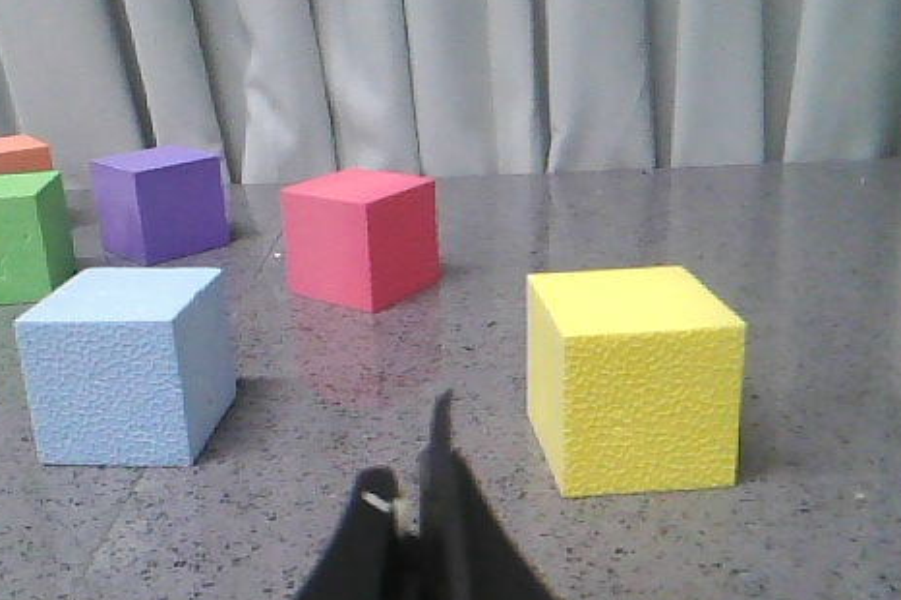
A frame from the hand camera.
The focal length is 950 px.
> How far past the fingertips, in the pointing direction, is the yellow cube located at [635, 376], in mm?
~181 millimeters
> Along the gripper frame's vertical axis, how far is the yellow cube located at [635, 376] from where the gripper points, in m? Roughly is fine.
0.07 meters down
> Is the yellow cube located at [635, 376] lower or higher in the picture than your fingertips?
higher
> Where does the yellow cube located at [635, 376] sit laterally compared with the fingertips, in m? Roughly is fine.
0.07 meters to the right
